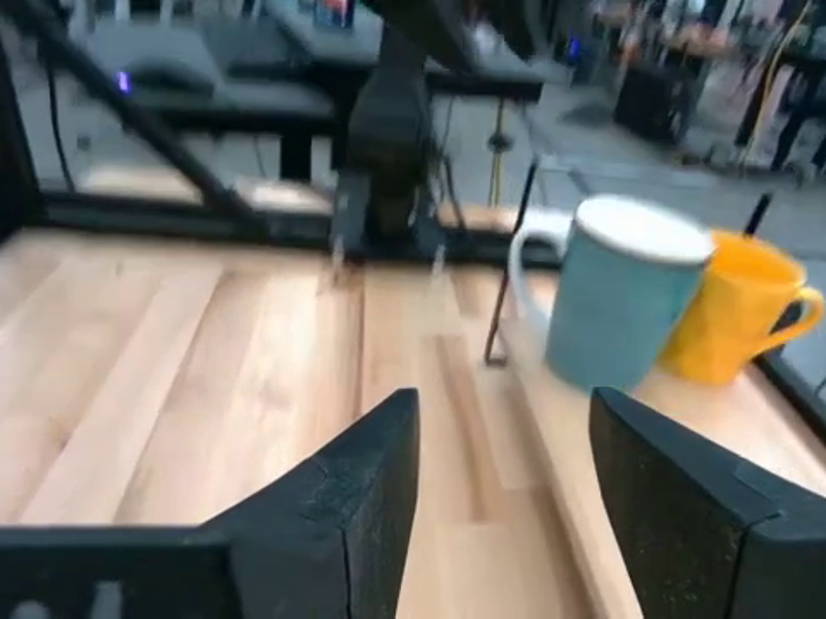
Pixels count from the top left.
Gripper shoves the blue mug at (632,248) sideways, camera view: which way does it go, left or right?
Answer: Right.
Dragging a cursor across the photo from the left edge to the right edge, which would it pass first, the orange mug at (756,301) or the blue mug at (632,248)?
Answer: The blue mug.
